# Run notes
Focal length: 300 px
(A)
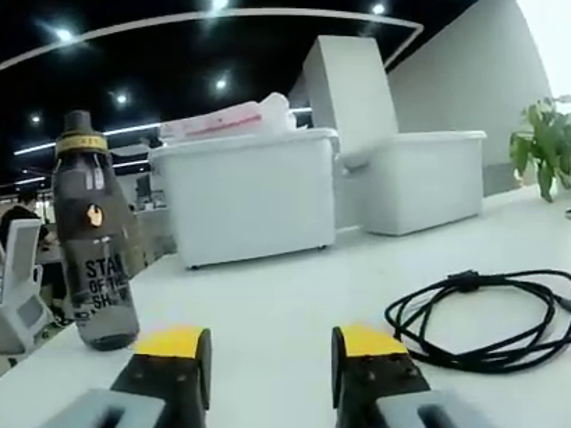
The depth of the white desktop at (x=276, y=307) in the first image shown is 0.36 m.
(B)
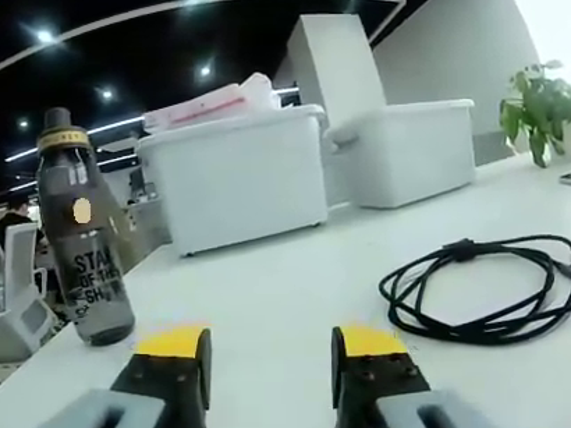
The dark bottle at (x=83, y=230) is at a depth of 0.24 m.
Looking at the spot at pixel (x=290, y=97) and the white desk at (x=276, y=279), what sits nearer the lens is the white desk at (x=276, y=279).
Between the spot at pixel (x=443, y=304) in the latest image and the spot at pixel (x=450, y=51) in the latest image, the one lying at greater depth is the spot at pixel (x=450, y=51) in the latest image.
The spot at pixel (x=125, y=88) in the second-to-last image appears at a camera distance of 3.58 m.
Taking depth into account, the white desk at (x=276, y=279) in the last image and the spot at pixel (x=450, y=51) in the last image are 3.42 m apart.
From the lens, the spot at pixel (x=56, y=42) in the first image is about 1.88 m away.
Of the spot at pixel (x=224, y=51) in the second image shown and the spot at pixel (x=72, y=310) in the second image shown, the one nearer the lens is the spot at pixel (x=72, y=310) in the second image shown.
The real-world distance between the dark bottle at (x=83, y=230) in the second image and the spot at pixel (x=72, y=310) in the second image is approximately 0.09 m.
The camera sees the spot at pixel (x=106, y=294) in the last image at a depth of 0.25 m.
